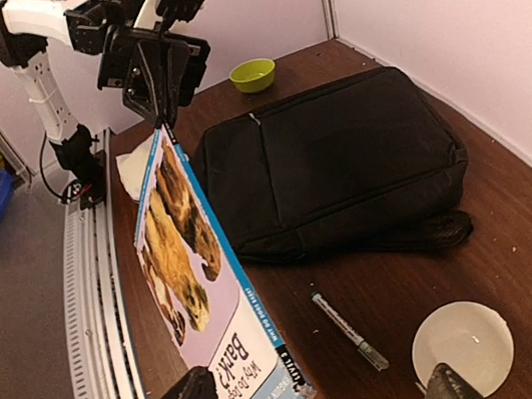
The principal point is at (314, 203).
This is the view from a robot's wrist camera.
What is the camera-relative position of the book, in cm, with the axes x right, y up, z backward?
[-5.8, -6.9, -18.8]
